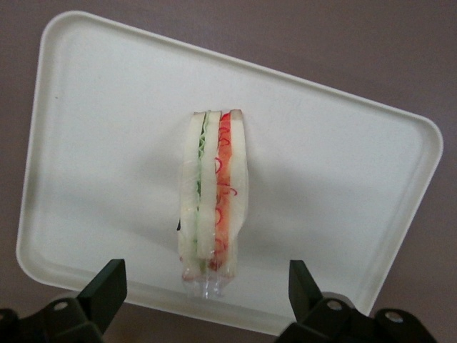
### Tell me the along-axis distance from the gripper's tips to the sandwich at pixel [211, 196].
~1.9 inches

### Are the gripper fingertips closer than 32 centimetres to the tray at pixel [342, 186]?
yes

